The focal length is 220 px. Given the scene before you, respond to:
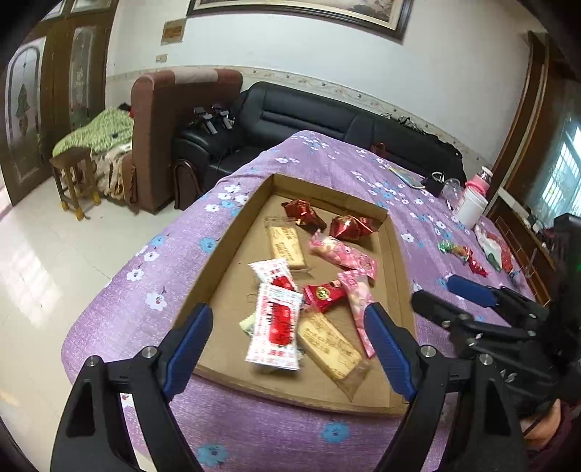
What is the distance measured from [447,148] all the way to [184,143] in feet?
6.154

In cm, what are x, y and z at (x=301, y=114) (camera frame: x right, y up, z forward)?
(9.1, 91.8, 139.6)

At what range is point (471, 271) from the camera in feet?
1.180

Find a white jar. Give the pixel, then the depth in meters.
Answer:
[470,207], 0.480 meters

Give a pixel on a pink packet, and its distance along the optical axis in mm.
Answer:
[358,305], 204 mm

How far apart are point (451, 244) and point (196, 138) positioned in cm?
127.9

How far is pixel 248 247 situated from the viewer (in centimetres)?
26.5

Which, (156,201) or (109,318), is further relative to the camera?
(156,201)

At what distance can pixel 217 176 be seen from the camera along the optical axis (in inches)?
46.37

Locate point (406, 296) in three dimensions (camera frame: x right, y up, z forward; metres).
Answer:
(0.133, -0.060, 0.223)

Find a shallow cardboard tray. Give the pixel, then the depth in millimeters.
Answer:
(232,261), 243 millimeters

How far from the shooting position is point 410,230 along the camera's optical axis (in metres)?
0.393

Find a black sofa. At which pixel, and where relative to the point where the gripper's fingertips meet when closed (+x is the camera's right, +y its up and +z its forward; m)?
[327, 116], offset (0.271, 0.930, 1.240)

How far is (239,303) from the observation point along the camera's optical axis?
0.207 m

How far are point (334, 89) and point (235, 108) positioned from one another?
0.787 meters

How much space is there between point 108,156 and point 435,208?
181.4 cm

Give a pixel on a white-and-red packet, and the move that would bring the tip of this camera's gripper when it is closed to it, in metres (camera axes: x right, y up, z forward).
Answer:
[274, 326], offset (-0.010, -0.029, 0.032)

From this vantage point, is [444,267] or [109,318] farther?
[444,267]

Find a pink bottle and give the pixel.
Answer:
(479, 179)

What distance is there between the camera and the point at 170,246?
23.0 centimetres

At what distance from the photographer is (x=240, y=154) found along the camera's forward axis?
1.311 meters

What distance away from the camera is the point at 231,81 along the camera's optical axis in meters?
1.344

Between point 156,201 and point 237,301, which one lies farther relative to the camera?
point 156,201
